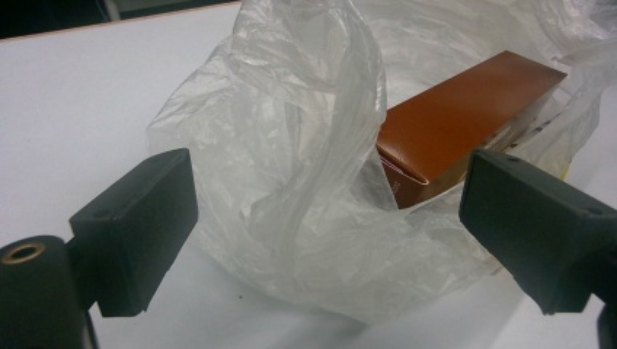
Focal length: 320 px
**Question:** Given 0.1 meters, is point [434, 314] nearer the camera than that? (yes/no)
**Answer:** No.

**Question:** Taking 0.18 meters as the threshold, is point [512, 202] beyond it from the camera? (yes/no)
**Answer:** No.

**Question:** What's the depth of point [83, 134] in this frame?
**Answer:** 0.223 meters.

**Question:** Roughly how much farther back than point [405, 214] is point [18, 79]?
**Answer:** 0.137 meters.

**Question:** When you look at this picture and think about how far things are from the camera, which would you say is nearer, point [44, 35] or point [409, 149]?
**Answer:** Point [409, 149].

